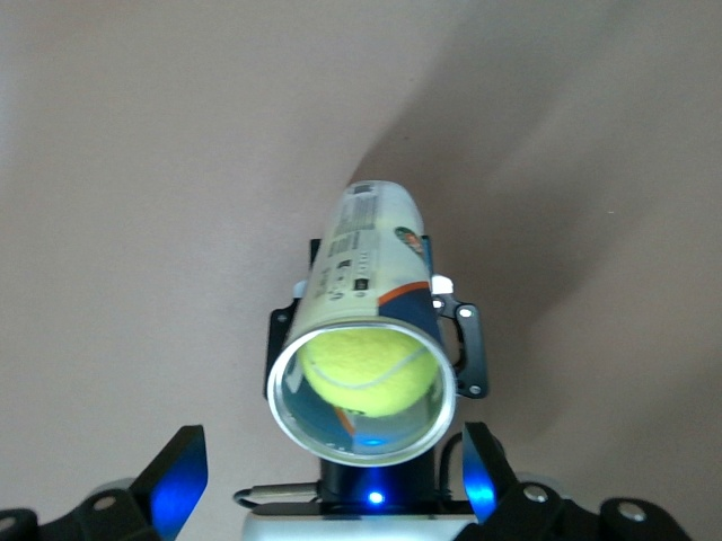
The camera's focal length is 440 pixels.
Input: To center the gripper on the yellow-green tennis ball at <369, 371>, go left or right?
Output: Right, no doubt.
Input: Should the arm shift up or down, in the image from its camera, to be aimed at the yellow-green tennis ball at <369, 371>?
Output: Move the hand up.
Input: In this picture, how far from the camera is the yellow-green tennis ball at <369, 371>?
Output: Maybe 17.3 cm.
